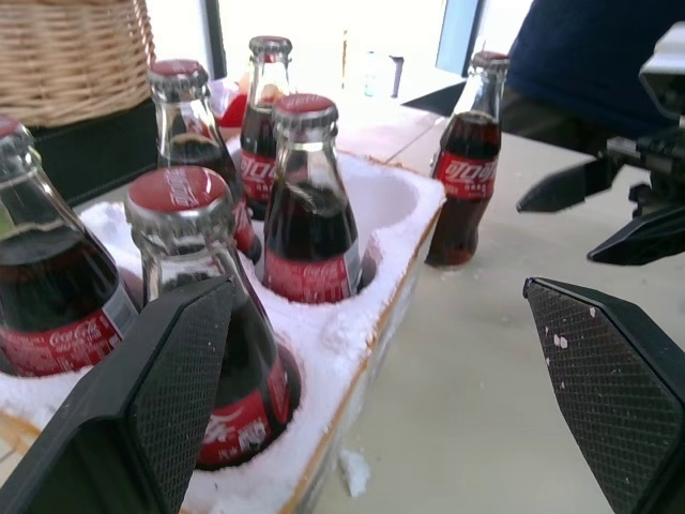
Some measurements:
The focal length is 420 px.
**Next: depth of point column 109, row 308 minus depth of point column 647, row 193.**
-7.5cm

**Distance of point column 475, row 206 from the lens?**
34.5cm

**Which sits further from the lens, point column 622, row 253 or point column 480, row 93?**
Point column 480, row 93

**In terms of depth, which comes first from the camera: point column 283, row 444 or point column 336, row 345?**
Point column 283, row 444

